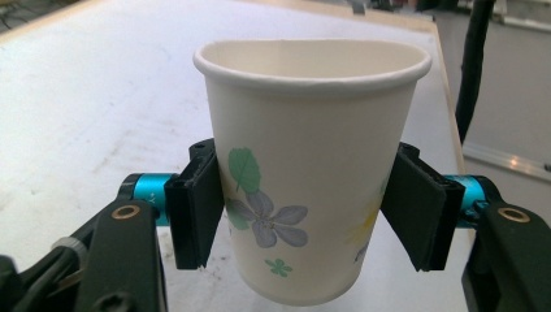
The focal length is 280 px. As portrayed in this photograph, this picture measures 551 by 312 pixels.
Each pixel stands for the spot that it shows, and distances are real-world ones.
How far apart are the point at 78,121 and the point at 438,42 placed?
452 mm

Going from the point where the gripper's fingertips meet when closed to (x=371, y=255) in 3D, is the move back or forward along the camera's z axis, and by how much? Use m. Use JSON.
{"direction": "forward", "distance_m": 0.059}

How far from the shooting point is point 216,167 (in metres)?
0.087

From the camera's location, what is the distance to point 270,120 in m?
0.063

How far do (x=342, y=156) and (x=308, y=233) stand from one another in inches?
0.99

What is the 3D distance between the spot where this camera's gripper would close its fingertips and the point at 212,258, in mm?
89

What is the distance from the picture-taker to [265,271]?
8.9cm

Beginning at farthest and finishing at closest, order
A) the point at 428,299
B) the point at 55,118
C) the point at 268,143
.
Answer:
the point at 55,118, the point at 428,299, the point at 268,143

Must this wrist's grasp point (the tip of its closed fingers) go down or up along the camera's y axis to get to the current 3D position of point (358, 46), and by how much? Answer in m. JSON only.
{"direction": "up", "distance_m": 0.044}

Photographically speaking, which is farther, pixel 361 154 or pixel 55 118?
pixel 55 118

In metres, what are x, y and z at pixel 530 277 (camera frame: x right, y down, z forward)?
(0.045, 0.021, 0.049)

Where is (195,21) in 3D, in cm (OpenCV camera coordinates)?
(-11.5, -19.2, 40.2)

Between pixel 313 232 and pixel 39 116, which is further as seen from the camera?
pixel 39 116

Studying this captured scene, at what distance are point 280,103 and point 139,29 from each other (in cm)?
39.7

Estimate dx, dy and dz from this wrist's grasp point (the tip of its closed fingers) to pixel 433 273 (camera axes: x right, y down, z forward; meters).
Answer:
(0.084, 0.063, 0.053)

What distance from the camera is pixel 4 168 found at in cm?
20.6

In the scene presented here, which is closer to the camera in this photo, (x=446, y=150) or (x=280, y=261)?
(x=280, y=261)

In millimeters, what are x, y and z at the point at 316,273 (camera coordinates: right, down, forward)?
(12, 36, 86)

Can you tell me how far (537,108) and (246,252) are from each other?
174.0cm

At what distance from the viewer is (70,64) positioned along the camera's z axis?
0.307 m

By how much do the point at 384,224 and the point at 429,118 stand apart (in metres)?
0.138

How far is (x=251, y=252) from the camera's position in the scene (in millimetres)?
88

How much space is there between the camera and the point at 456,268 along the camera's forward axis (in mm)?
170

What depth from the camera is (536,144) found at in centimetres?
111.9

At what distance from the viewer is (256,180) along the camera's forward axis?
2.89 inches

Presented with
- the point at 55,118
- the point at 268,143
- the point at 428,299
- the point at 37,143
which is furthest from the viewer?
the point at 55,118

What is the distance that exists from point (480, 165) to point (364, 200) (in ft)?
3.932
